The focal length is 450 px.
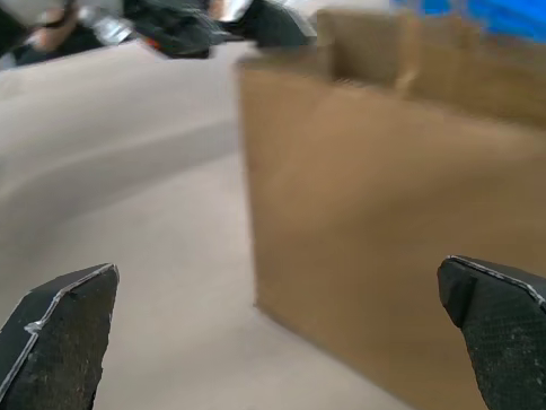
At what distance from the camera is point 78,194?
0.360 m

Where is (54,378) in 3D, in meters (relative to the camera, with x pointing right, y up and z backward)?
(-0.034, -0.027, -0.065)

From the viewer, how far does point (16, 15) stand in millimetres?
302

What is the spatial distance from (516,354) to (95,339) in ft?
0.250

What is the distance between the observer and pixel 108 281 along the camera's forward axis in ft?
0.299

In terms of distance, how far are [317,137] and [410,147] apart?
0.113 ft

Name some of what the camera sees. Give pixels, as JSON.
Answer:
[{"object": "bag", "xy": [424, 182]}]

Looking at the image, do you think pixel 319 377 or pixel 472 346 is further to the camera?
pixel 319 377

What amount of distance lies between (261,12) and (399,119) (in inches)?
6.50

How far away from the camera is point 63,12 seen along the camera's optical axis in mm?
315

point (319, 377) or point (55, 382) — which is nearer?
point (55, 382)

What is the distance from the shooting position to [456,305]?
97mm

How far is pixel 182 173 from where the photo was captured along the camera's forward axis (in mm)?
365

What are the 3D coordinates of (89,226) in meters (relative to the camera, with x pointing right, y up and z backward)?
(-0.141, -0.016, -0.332)

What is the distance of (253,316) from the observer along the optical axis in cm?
26.1

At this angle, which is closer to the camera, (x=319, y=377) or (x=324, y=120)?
(x=324, y=120)

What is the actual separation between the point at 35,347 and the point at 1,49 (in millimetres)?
332

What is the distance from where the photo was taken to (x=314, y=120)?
0.162m
